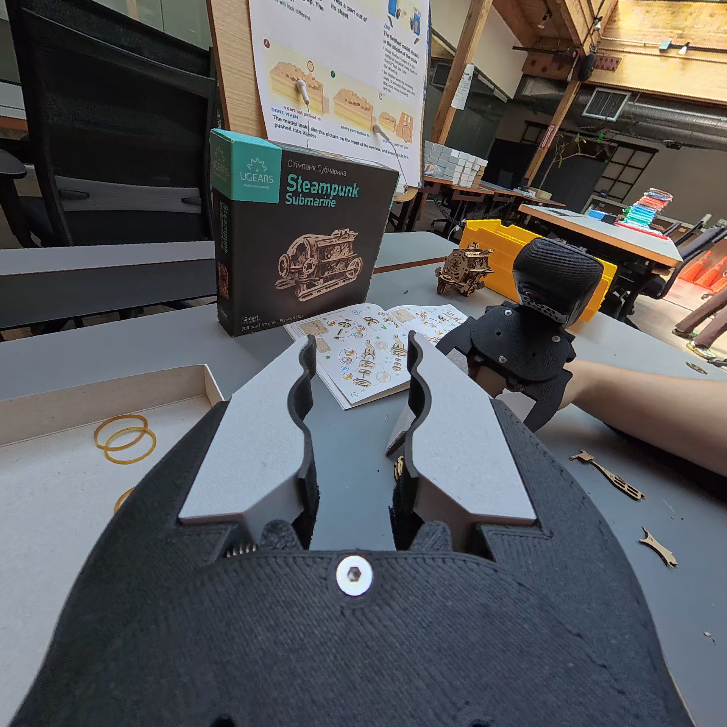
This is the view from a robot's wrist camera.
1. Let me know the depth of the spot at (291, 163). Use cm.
25.0 centimeters
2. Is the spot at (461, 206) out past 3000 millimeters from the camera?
Yep
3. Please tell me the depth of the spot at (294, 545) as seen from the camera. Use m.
0.058 meters
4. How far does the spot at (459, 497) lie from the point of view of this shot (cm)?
6.6 centimeters
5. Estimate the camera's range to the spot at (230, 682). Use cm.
4.0 centimeters
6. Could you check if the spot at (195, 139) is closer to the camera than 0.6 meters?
Nope
